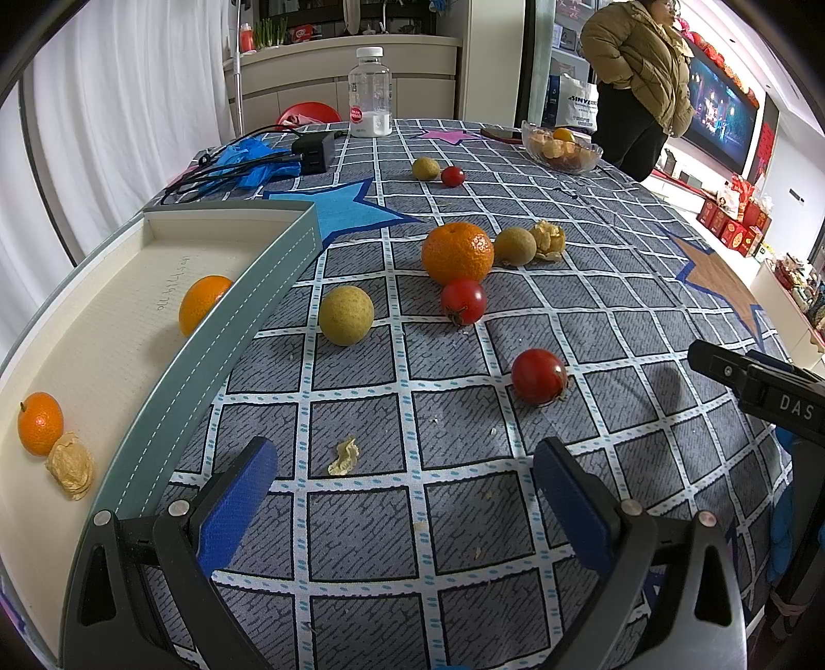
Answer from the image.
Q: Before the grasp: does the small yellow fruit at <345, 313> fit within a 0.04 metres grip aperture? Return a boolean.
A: True
